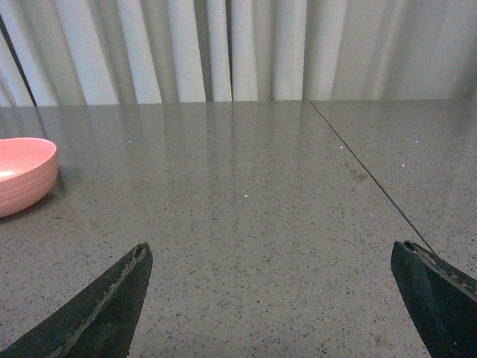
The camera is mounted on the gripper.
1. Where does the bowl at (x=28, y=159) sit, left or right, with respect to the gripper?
left
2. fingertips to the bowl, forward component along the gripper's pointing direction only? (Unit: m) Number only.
0.266
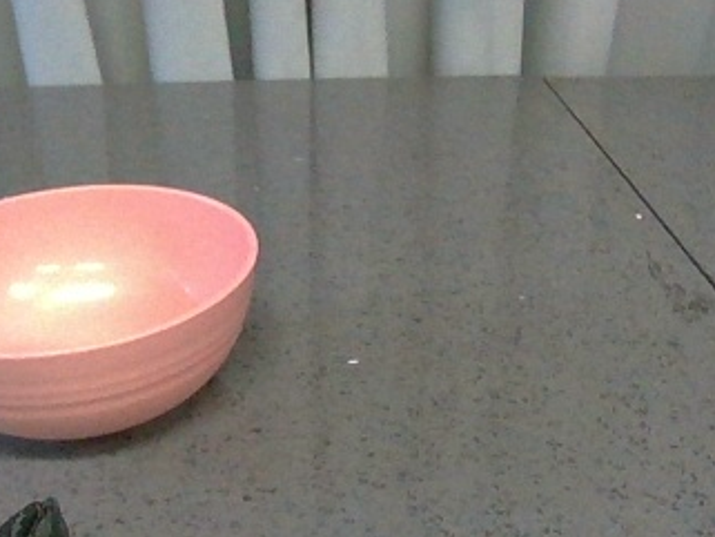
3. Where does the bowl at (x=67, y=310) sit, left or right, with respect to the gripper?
left
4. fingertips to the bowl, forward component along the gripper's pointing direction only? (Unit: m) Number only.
0.249
